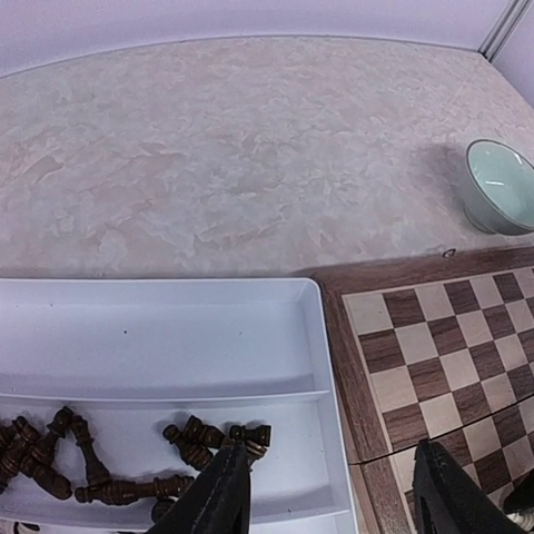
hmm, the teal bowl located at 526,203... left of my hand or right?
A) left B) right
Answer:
B
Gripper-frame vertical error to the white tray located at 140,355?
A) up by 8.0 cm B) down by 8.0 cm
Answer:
B
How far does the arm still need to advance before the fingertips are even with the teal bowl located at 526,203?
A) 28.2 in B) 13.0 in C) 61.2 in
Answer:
B
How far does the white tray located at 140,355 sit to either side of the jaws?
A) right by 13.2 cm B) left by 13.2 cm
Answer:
B
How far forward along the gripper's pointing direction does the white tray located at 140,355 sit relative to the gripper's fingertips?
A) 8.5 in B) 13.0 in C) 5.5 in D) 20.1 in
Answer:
C
